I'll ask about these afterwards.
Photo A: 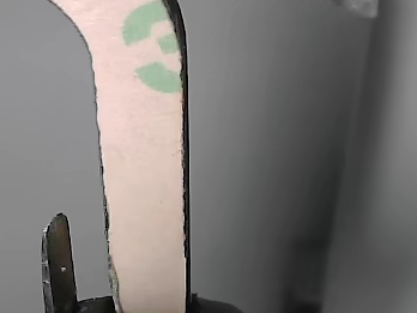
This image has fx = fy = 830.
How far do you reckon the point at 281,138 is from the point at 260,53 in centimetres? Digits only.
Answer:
2.0
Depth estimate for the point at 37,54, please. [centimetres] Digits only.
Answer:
18.5
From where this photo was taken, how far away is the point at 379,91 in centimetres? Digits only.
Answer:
22.6
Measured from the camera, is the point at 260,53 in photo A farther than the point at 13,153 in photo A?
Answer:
No.
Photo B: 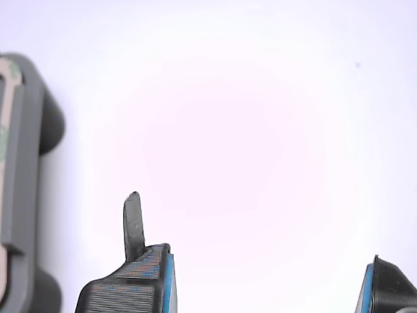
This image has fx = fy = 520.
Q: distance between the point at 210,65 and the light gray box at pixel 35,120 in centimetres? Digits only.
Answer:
12.5
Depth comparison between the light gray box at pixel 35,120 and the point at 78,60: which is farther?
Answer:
point at 78,60
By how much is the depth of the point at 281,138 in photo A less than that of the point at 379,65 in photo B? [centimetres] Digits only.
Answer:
14.5
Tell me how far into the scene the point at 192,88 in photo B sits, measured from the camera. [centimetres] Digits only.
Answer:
33.2
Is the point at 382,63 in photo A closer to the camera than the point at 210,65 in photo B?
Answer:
Yes.
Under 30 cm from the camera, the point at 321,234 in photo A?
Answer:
Yes.
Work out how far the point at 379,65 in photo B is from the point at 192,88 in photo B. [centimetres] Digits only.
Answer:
12.8
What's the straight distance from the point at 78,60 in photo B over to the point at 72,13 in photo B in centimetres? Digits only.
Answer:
5.0
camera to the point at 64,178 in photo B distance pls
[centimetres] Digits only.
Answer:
31.3
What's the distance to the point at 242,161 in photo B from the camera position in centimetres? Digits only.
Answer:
30.7
